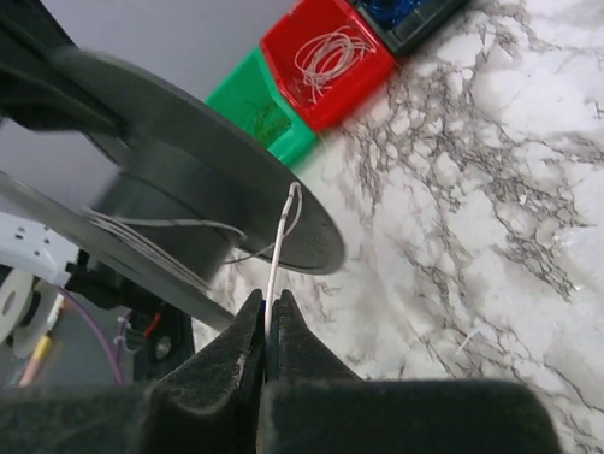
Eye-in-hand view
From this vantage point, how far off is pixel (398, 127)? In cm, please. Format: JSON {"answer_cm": 51.2}
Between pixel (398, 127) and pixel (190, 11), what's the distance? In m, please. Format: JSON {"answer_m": 0.403}
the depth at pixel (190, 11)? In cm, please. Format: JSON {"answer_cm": 71.4}
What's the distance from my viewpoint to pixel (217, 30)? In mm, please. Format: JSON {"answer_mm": 742}
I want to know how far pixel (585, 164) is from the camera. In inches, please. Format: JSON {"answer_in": 14.1}
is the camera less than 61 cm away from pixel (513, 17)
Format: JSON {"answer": true}
